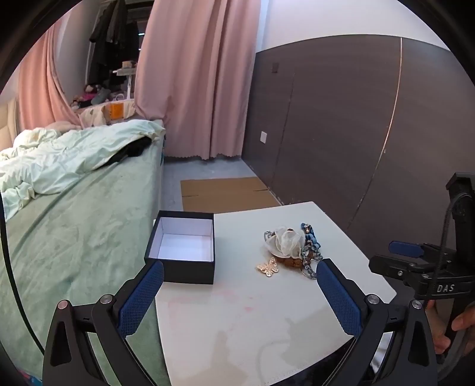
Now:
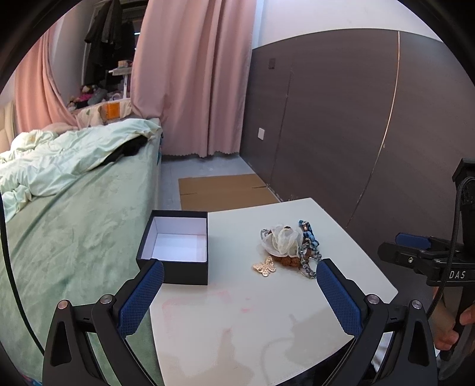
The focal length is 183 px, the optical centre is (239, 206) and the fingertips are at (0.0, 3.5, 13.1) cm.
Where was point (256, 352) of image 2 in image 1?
[254, 352]
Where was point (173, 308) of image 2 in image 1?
[178, 307]
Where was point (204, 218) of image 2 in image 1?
[210, 219]
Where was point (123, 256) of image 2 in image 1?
[128, 255]
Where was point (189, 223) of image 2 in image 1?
[195, 224]
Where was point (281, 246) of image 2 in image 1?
[284, 247]
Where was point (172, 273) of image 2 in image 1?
[179, 272]
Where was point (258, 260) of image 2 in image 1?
[262, 261]
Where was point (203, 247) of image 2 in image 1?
[208, 247]
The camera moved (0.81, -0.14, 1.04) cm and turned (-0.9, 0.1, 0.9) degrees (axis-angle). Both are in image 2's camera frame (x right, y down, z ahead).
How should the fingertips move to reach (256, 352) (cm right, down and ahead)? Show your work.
In image 1: (254, 352)
Lens distortion: too large to triangulate
Depth by eye ≈ 18.1 cm
Right of the camera ≈ 2.3 cm
Down from the camera ≈ 19.0 cm
Offset = (right, down, depth) - fingertips = (2.3, 19.0, 18.1) - (0.0, 3.5, 13.1) = (2.3, 15.5, 5.0) cm
Is that point where the fingertips would close? no
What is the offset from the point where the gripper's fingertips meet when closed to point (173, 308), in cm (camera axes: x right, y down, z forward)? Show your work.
In image 1: (178, 307)
Lens distortion: too large to triangulate
Depth by eye ≈ 22.0 cm
Right of the camera ≈ -9.4 cm
Down from the camera ≈ 14.6 cm
Offset = (right, down, depth) - fingertips = (-9.4, 14.6, 22.0) - (0.0, 3.5, 13.1) = (-9.4, 11.1, 8.9) cm
Is that point where the fingertips would close? no
